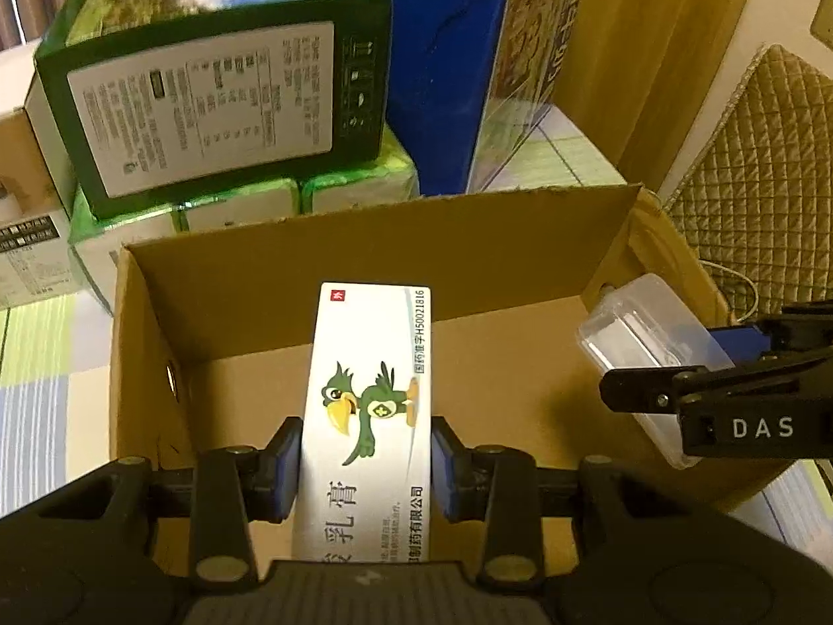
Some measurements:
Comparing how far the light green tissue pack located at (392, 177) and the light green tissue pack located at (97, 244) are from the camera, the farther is the light green tissue pack located at (392, 177).
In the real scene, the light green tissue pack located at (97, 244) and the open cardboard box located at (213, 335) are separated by 103 millimetres, point to point.
